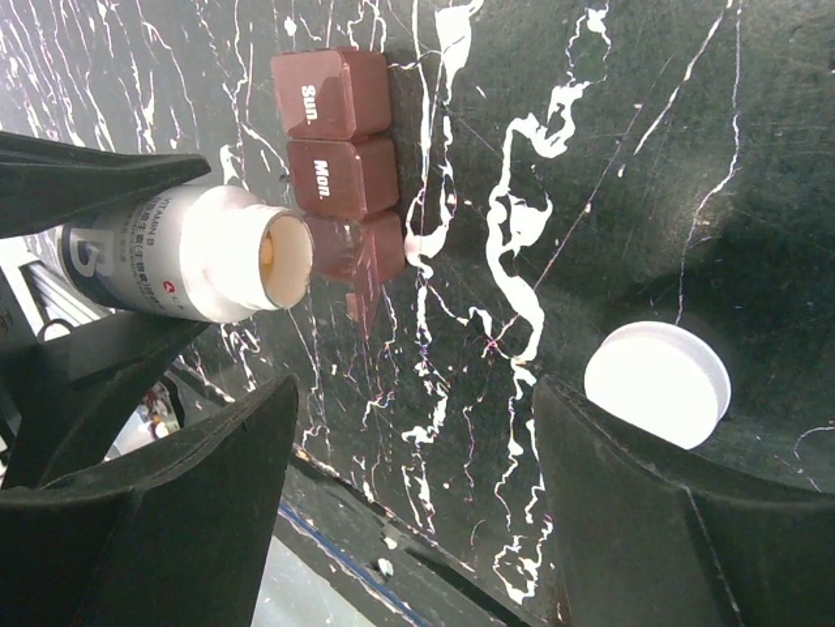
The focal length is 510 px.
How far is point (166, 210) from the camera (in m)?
0.170
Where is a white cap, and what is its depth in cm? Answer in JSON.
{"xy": [654, 375], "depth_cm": 14.7}
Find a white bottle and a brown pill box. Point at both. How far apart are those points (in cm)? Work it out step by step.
White bottle: pixel (198, 254), depth ≈ 16.7 cm
Brown pill box: pixel (332, 92), depth ≈ 16.9 cm
Difference in the image plane ≈ 6.9 cm
Depth difference = 16.9 − 16.7 = 0.2 cm
Distance = √(difference in the image plane² + depth difference²) = √(6.9² + 0.2²) = 6.9 cm
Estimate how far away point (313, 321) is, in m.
0.278
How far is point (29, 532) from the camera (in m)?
0.048
